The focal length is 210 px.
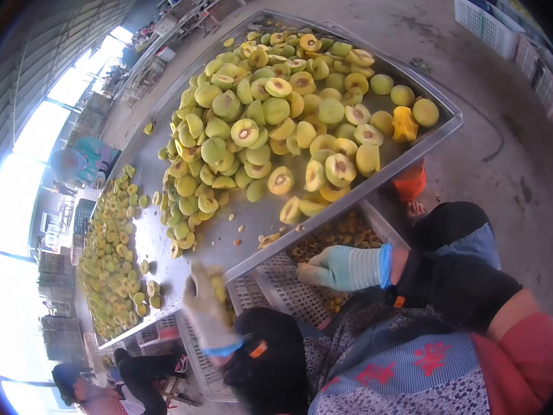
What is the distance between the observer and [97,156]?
1239 mm

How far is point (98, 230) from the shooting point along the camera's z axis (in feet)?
3.554

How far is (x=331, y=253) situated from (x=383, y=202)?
51.0 cm

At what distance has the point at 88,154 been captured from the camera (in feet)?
4.017

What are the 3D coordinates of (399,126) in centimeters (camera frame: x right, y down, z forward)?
(23.6, -16.0, 34.2)

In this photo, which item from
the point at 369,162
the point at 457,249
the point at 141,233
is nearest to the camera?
the point at 457,249

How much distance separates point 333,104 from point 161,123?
101.5cm

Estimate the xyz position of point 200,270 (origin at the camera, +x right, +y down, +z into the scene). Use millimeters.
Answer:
(-124, 100, 318)

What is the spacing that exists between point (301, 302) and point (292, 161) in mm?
448

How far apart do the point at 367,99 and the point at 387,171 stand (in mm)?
257

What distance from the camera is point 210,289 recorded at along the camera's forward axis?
0.298 metres

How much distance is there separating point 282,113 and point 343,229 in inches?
20.74

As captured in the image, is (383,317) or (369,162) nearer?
(369,162)

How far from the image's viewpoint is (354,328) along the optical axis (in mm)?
413

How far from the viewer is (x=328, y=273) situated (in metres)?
0.275

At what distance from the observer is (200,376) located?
24.26 inches

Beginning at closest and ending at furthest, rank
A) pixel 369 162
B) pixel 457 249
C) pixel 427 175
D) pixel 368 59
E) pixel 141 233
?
pixel 457 249 → pixel 369 162 → pixel 368 59 → pixel 427 175 → pixel 141 233

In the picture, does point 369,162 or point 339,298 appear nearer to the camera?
point 369,162

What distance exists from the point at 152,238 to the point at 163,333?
1.611 feet

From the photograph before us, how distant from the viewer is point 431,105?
30.7 centimetres

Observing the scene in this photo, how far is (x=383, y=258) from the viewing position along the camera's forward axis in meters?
0.242

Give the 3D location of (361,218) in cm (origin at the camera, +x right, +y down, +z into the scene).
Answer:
(31.6, 3.7, 75.0)

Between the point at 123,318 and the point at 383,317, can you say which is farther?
the point at 123,318
